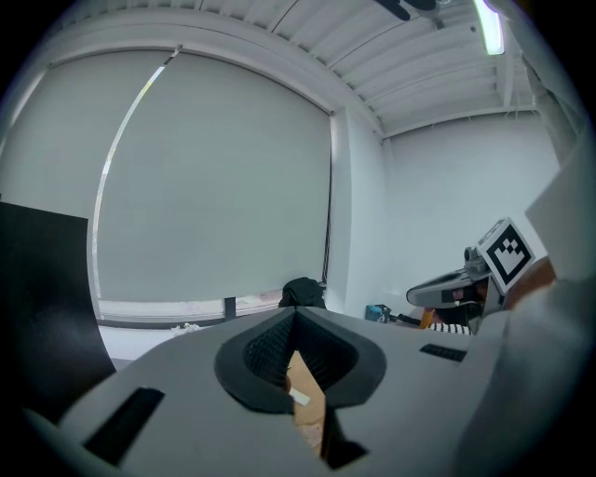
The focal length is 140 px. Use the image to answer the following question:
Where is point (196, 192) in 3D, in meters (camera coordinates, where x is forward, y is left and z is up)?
(0.677, 0.550, 0.273)

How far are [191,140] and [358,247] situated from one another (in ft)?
4.96

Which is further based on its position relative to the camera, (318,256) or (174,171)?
(318,256)

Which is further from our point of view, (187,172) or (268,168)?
(268,168)

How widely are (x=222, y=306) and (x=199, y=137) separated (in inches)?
44.76

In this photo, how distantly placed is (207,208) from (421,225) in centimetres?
219.3

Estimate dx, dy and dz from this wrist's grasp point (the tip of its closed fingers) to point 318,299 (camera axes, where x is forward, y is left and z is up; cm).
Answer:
(92.3, -17.4, -40.5)

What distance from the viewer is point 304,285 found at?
40.83 inches

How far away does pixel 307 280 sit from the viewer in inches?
42.58

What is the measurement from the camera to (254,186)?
884mm

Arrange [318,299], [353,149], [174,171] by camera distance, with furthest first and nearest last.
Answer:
[353,149] > [318,299] > [174,171]

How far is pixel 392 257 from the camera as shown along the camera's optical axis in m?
1.69

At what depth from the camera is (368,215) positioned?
135.4 cm

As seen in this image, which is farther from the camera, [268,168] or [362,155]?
[362,155]

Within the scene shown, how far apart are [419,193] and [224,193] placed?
2.16 m

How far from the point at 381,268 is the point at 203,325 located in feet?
6.30

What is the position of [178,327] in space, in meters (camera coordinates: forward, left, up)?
(0.586, 0.662, -0.496)

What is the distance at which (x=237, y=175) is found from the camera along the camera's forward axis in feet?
2.66

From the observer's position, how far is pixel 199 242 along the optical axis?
70.2 centimetres

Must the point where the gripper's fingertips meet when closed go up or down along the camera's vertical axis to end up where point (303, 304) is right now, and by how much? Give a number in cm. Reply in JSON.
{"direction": "down", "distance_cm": 40.0}

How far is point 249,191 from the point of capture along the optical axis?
2.831ft

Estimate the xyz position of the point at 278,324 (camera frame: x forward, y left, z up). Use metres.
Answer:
(0.083, 0.010, -0.055)

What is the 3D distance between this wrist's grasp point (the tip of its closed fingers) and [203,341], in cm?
7.7

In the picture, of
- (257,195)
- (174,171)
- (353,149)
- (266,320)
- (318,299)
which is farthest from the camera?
(353,149)

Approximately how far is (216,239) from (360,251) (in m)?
1.21

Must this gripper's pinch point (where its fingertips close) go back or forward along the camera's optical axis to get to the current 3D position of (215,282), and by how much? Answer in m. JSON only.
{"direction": "forward", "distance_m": 0.646}

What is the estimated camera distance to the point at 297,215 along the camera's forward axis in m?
1.10
